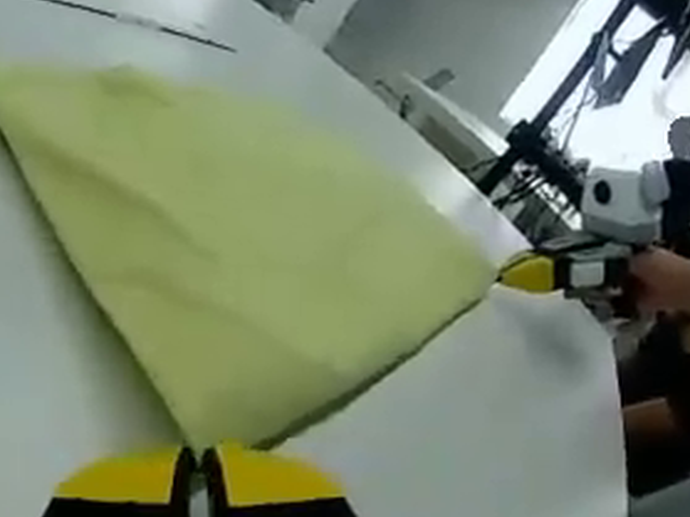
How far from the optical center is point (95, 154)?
188 mm

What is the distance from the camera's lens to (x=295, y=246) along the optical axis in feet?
0.820

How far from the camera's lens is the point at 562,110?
1006 millimetres

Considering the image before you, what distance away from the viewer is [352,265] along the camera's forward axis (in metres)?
0.277

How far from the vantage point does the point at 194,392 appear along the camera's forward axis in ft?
0.474

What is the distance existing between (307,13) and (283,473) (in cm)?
427.6

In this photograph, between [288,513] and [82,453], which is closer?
[288,513]

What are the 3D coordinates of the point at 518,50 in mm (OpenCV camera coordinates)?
(1685, -1804, 4339)

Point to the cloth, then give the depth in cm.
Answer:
[231,253], 20.1 cm

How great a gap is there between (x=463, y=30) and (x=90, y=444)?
4.962 meters

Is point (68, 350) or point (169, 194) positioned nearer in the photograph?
point (68, 350)

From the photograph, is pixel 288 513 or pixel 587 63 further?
pixel 587 63

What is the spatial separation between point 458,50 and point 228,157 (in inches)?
186.70

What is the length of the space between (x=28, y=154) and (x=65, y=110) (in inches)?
1.75

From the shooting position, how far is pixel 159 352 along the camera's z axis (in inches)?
5.74

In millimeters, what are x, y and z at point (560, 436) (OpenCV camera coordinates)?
(157, 121, 329)

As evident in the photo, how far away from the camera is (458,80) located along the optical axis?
14.903ft

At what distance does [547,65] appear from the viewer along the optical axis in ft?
14.066
